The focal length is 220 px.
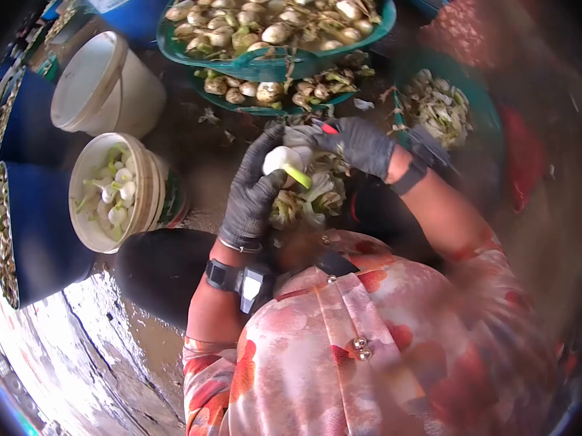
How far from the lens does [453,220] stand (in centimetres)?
24.9

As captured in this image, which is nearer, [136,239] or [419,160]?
[419,160]

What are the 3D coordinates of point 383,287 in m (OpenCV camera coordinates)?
(0.094, 0.071, 0.206)

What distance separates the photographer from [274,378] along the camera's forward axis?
0.159 metres

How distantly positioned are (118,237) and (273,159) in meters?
0.474

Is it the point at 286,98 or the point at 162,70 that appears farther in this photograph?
the point at 162,70

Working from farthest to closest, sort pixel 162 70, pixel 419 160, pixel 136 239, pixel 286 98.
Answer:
pixel 162 70 > pixel 286 98 > pixel 136 239 > pixel 419 160

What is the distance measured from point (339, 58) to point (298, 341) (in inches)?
23.47

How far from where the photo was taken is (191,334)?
270 mm

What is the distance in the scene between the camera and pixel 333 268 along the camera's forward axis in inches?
11.17

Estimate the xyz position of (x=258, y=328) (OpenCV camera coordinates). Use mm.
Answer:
(-34, 117, 214)

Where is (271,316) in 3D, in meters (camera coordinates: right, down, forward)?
(-0.021, 0.104, 0.220)

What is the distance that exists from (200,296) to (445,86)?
993 millimetres

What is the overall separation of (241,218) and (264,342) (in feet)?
0.470

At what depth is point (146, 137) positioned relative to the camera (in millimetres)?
693

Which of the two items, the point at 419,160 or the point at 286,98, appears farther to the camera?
the point at 286,98

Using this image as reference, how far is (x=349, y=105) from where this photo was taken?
0.709m

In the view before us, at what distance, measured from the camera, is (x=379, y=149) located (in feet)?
0.846

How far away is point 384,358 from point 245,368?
13.6 cm

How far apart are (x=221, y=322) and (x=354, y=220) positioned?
48.1 cm

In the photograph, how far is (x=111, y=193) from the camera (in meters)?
0.418

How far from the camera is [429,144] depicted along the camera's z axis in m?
0.254

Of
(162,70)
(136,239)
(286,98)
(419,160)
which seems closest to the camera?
(419,160)
